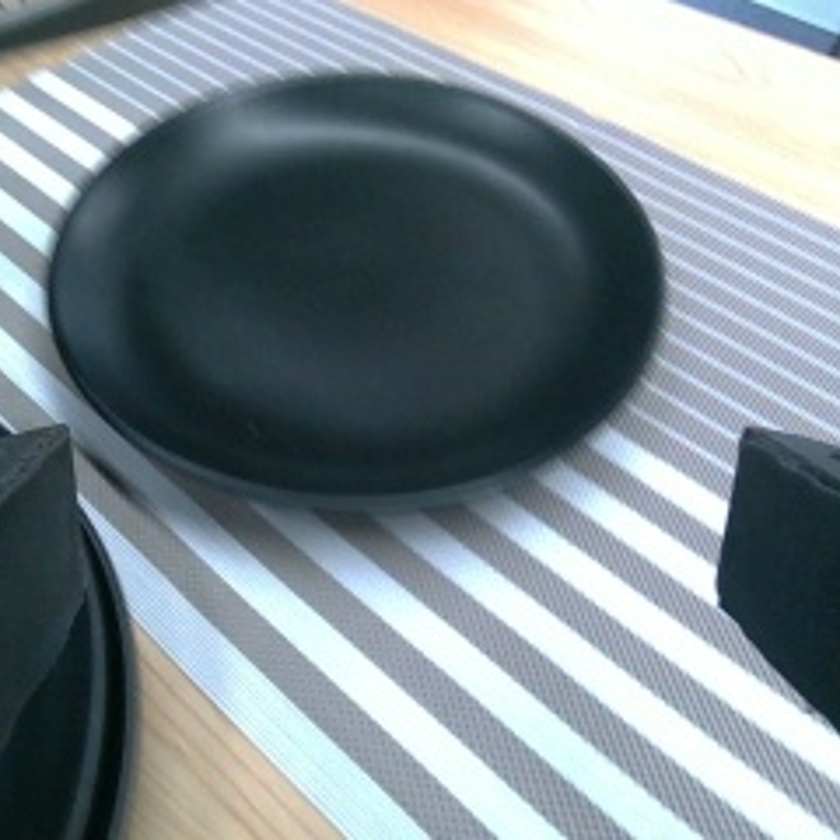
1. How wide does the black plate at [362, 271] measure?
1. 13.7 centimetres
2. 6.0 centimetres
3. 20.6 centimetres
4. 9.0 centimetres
3. 20.6 centimetres
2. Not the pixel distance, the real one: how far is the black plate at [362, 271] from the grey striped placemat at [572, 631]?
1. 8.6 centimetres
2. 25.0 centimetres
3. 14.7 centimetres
3. 14.7 centimetres
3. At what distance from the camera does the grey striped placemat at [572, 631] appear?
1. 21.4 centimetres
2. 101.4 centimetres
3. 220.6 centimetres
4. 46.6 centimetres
1. 21.4 centimetres
